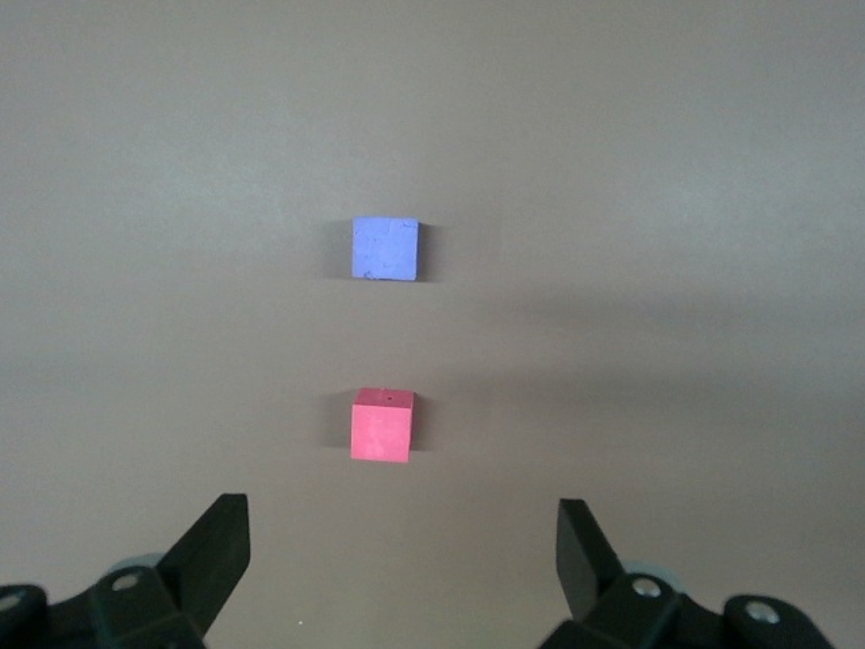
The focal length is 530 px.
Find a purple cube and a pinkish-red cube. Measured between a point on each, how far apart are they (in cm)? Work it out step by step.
Purple cube: pixel (385, 249), depth ~ 50.7 cm
Pinkish-red cube: pixel (381, 426), depth ~ 53.6 cm
Gap in the image plane ~ 17.7 cm
Depth gap = 53.6 - 50.7 = 2.9 cm
Distance = sqrt(gap in the image plane**2 + depth gap**2) = sqrt(17.7**2 + 2.9**2) = 17.9 cm
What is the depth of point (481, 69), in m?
0.53
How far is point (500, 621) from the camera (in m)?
0.64
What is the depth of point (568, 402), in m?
0.59
